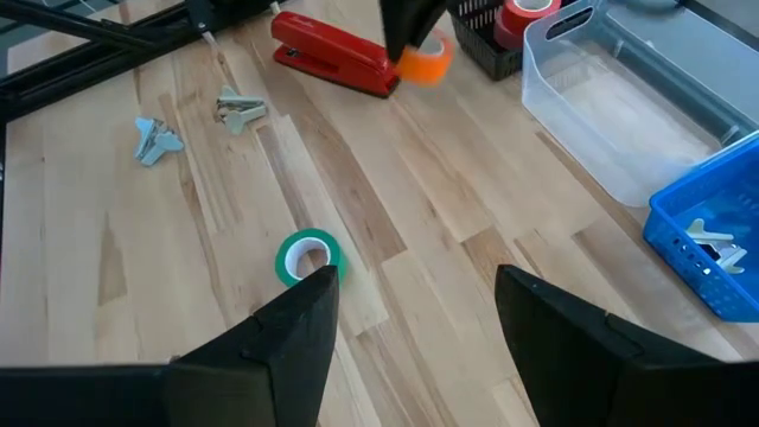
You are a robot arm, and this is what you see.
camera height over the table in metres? 0.344 meters
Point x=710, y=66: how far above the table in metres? 0.050 meters
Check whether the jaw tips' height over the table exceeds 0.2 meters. Yep
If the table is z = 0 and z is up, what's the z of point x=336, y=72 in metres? 0.017 meters
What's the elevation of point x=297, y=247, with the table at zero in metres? 0.021 meters
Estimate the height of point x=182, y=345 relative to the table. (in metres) 0.000 meters
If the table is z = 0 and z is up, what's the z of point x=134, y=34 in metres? 0.036 meters
